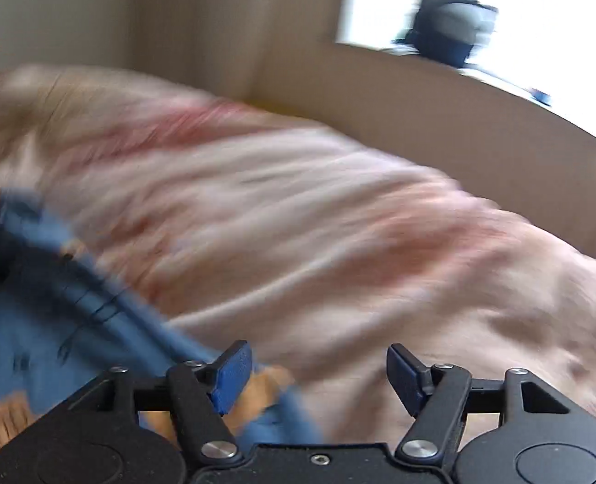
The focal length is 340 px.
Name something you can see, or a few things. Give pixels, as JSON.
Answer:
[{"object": "pants", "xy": [55, 328]}]

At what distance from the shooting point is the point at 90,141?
297mm

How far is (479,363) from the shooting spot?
0.536ft

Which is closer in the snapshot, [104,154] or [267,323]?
[267,323]

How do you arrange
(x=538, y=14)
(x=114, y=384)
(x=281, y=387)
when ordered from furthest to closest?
(x=538, y=14) > (x=281, y=387) > (x=114, y=384)

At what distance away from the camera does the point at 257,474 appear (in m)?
0.05

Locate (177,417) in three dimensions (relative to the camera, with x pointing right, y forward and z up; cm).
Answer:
(-2.7, 6.5, -3.8)

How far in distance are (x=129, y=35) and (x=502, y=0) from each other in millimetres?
2128

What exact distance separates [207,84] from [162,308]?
1.77 m

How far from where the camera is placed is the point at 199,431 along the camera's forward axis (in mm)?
59

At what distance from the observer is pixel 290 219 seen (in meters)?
0.23

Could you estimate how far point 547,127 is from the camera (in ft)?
3.42

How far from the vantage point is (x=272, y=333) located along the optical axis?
17.6 cm

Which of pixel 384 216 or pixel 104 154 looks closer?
pixel 384 216

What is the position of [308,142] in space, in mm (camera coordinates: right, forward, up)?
(9, 320, 96)

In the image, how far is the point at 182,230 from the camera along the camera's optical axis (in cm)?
21.6

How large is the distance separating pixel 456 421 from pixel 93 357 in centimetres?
16.4

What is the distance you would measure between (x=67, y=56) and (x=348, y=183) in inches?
83.76
